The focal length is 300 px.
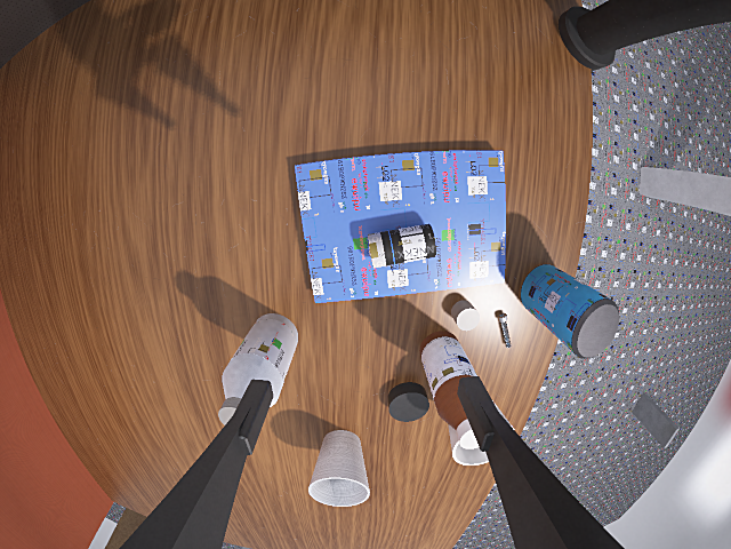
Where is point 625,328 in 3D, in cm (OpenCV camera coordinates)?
(158.6, 33.1, 135.9)

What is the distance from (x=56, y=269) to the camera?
0.327 meters

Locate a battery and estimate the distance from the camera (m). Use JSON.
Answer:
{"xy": [402, 245], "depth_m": 0.274}

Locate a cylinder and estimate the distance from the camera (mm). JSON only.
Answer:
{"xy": [465, 315], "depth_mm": 329}

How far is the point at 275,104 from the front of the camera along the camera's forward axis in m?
0.277

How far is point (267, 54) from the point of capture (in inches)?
10.14

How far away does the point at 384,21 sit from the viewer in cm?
24.8

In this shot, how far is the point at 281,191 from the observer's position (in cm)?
30.7

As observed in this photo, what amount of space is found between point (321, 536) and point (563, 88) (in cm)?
98.2

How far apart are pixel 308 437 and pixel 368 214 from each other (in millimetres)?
346

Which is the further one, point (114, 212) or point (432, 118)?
point (114, 212)

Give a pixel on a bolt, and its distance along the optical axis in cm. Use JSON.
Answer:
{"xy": [505, 328], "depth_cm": 35.2}

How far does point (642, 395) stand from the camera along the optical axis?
5.104 feet

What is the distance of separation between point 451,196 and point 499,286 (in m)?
0.132

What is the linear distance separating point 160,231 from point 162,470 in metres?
0.556

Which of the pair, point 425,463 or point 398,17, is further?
point 425,463

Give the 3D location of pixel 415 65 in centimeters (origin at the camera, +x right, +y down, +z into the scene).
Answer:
(5.2, -22.0, 26.6)

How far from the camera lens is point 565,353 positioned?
54.61 inches

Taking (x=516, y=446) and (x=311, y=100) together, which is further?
(x=311, y=100)

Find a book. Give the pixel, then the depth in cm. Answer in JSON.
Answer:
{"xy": [400, 201], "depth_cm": 29.3}

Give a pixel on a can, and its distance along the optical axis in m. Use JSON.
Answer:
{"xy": [570, 310], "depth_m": 0.245}

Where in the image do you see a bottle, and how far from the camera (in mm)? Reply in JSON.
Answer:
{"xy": [444, 381], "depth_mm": 277}

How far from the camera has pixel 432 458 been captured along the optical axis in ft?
1.447
